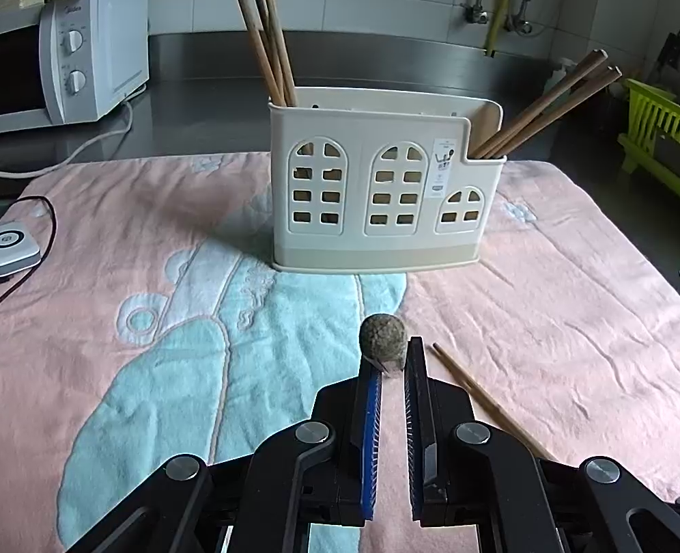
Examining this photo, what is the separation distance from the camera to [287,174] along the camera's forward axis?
0.309 metres

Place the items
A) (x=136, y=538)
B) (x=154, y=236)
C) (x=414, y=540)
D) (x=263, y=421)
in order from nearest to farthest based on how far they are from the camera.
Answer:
(x=136, y=538) → (x=414, y=540) → (x=263, y=421) → (x=154, y=236)

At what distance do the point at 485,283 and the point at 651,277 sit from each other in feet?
0.711

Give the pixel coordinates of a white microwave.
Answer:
(44, 65)

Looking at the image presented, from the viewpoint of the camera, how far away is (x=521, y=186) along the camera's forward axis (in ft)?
1.714

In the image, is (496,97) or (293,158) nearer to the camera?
(293,158)

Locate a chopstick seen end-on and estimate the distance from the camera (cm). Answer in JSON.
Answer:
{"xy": [383, 335], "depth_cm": 13.4}

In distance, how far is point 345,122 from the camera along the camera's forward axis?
0.281 meters

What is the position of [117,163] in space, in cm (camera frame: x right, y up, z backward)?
(-31.2, 14.7, -51.0)

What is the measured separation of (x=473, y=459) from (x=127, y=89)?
93.7 centimetres

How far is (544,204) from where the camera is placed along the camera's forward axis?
0.491m

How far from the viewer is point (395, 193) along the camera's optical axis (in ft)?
1.059

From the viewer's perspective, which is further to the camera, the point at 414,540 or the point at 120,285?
the point at 120,285

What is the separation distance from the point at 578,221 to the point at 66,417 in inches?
22.30

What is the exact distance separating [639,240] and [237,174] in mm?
543

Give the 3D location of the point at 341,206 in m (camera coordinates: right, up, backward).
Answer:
(0.000, 0.054, -0.327)

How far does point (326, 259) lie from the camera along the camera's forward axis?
0.358 metres

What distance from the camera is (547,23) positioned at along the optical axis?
909 millimetres

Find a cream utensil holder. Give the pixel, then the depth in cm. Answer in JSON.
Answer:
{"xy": [385, 195], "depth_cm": 32.3}

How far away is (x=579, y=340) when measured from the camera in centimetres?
30.8
